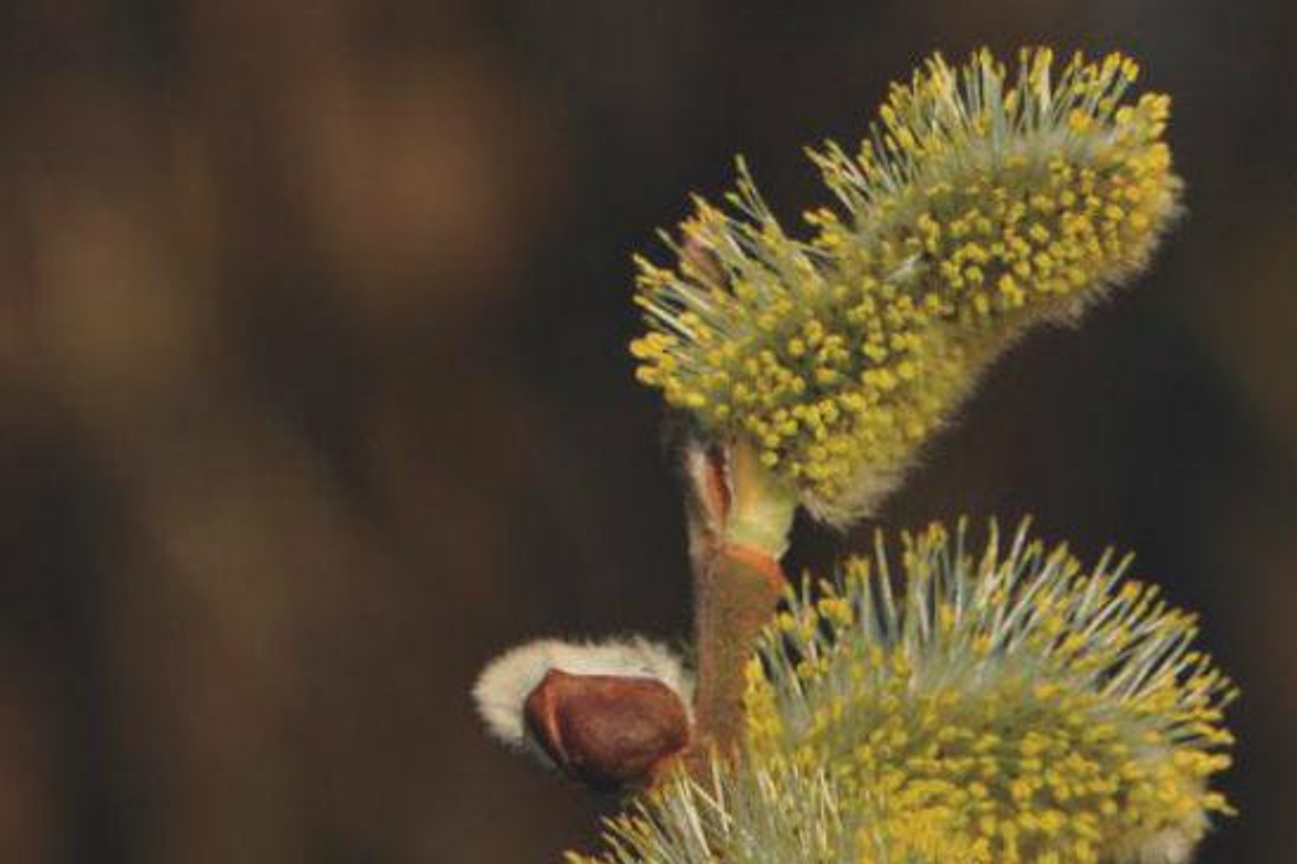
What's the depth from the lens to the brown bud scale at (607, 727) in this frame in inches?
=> 12.0 inches.
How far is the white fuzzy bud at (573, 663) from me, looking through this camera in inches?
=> 12.0 inches.
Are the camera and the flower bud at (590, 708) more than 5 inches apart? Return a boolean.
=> True
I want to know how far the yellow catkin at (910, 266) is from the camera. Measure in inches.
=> 12.0 inches.
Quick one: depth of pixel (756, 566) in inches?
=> 12.2 inches.
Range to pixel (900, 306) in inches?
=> 12.0 inches.
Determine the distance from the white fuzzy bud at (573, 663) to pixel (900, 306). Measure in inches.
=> 1.1 inches.
